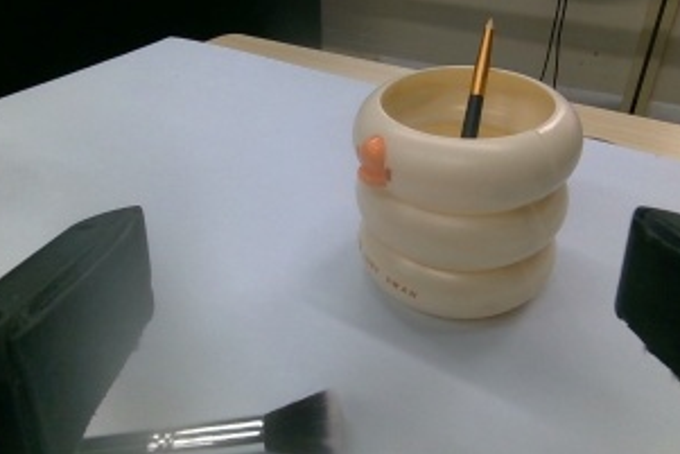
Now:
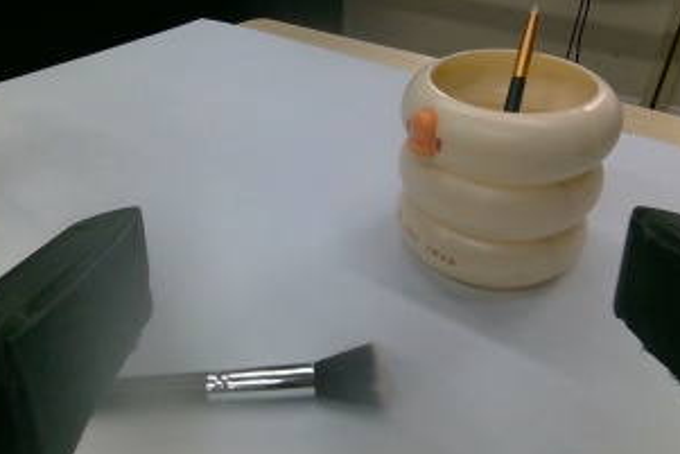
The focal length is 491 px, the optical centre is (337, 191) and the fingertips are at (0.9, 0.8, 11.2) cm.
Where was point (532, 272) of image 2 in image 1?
[498, 301]
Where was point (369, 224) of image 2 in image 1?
[330, 255]
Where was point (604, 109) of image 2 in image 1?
[561, 129]
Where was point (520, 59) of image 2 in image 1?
[477, 77]
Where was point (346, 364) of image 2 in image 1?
[296, 416]
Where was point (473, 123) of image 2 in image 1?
[423, 150]
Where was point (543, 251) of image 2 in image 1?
[508, 279]
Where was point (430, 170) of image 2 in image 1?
[385, 200]
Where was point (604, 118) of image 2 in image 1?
[560, 140]
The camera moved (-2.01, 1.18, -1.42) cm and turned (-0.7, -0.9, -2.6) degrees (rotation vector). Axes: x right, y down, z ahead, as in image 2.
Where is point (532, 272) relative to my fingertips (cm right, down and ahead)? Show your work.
Match in image 1: (498, 301)
Lens distortion: small
With the camera's turn undone = (498, 301) rotated by (0.7, 0.9, 2.6) degrees = (501, 303)
Disparity in x = 501 − 532 = -31 px
Pixels from centre = 501 − 337 = 164 px
Depth = (focal length × move right − pixels from centre × move ahead) / disparity = (491 × (-2.01) − 164 × (-1.42)) / (-31) = (-986.91 − (-232.88)) / (-31) = -754.03 / (-31) = 24.3 cm
Right of the camera = (x − centre x) × depth / focal length = (532 − 337) × 24.3 / 491 = 9.7 cm
Down from the camera = (y − centre y) × depth / focal length = (272 − 191) × 24.3 / 491 = 4.0 cm
From the fingertips = (right, down, depth) − fingertips = (9.7, 4.0, 24.3) − (0.9, 0.8, 11.2) = (8.8, 3.2, 13.1) cm
Between the fingers? no
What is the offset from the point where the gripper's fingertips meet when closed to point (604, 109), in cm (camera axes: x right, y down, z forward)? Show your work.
Match in image 1: (561, 129)
Lens distortion: small
With the camera's turn undone = (561, 129) rotated by (0.7, 0.9, 2.6) degrees = (573, 133)
Disparity in x = 573 − 604 = -31 px
Pixels from centre = 573 − 337 = 236 px
Depth = (focal length × move right − pixels from centre × move ahead) / disparity = (491 × (-2.01) − 236 × (-1.42)) / (-31) = (-986.91 − (-335.12)) / (-31) = -651.79 / (-31) = 21.0 cm
Right of the camera = (x − centre x) × depth / focal length = (604 − 337) × 21.0 / 491 = 11.4 cm
Down from the camera = (y − centre y) × depth / focal length = (109 − 191) × 21.0 / 491 = -3.5 cm
From the fingertips = (right, down, depth) − fingertips = (11.4, -3.5, 21.0) − (0.9, 0.8, 11.2) = (10.5, -4.3, 9.8) cm
Between the fingers? no
